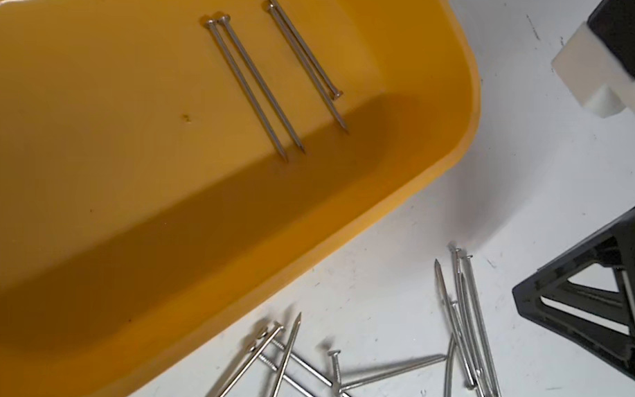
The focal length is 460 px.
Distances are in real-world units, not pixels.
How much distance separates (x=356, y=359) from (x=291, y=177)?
94mm

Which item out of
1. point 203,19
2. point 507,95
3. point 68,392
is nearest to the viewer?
point 68,392

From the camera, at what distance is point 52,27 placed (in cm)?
23.0

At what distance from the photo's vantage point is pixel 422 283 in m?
0.264

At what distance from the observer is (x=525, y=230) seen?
0.303 metres

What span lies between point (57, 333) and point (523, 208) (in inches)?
10.55

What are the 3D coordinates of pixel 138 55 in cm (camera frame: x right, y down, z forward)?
(-7.7, -6.0, 24.0)

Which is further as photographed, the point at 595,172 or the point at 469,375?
the point at 595,172

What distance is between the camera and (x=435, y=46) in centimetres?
23.9

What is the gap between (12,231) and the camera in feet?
0.674

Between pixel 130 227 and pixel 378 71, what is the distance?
15.3 cm

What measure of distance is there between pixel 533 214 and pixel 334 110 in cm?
15.9

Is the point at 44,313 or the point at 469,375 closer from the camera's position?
the point at 44,313

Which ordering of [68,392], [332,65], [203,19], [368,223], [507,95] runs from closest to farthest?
[68,392], [368,223], [203,19], [332,65], [507,95]

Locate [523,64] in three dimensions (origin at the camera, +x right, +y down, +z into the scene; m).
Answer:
(0.161, -0.098, 0.343)

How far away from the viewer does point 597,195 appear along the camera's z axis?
34.0 centimetres

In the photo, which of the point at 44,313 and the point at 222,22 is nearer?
the point at 44,313

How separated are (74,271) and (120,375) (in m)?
0.075

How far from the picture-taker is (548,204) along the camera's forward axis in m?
0.317

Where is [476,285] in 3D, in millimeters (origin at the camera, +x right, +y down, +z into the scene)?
(101, 51, 277)

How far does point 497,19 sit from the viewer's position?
0.344 m

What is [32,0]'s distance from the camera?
0.230 meters
